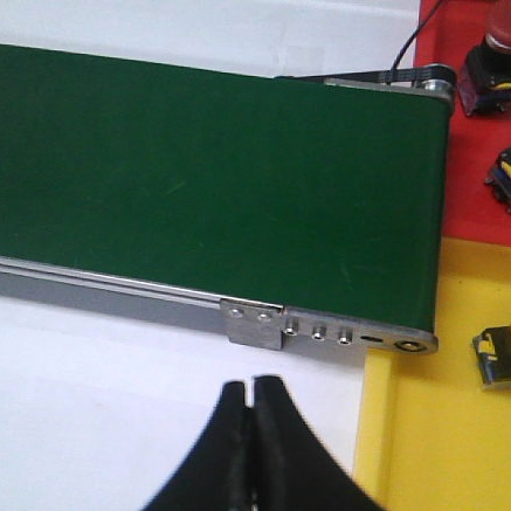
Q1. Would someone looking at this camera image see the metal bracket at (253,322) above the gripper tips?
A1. yes

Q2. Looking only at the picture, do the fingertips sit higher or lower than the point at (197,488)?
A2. higher

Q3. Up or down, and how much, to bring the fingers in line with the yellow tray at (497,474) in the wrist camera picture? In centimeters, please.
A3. 15.2 centimeters down

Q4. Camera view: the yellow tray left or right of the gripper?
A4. right

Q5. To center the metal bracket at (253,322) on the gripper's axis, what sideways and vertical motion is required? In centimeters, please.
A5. 0.1 centimeters left, 7.0 centimeters down

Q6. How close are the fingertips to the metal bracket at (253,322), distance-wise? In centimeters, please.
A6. 20.4 centimeters

